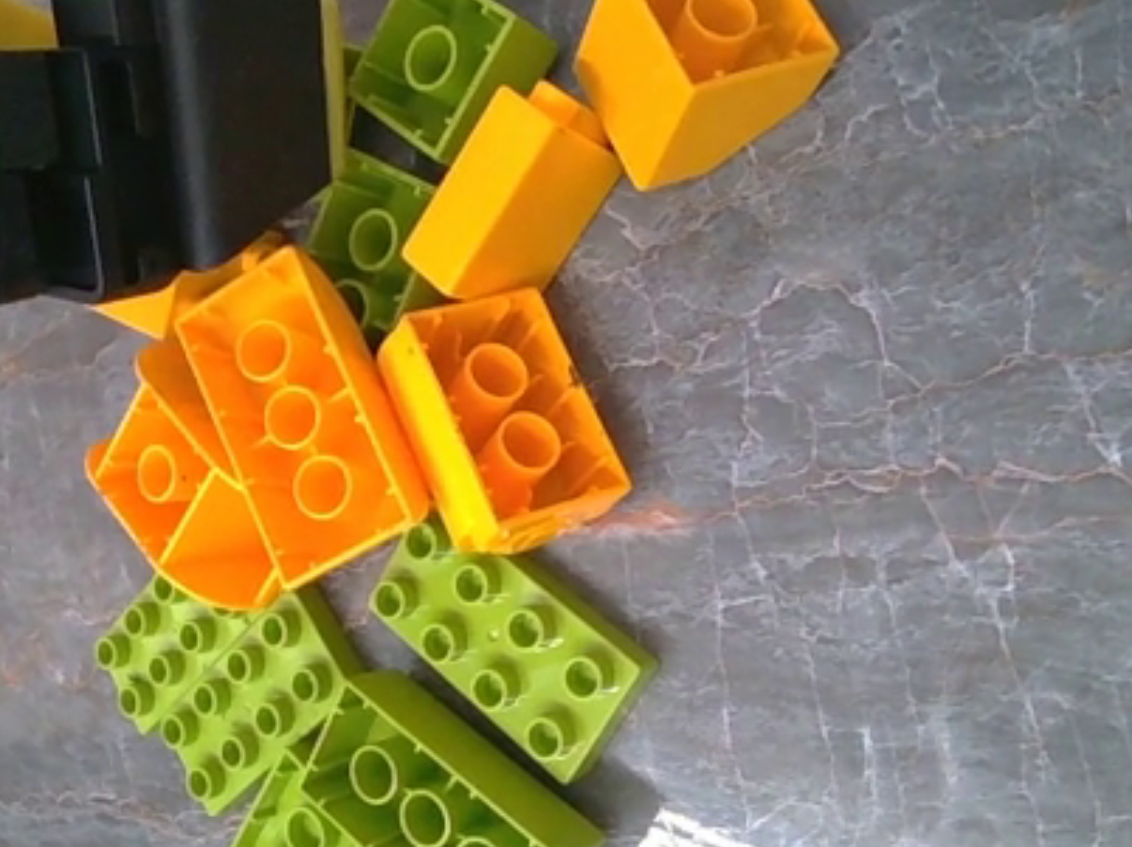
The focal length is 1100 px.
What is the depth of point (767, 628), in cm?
21.2
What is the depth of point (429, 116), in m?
0.234
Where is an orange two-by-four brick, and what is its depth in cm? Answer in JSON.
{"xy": [288, 378], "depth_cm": 22.9}
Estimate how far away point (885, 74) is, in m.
0.196
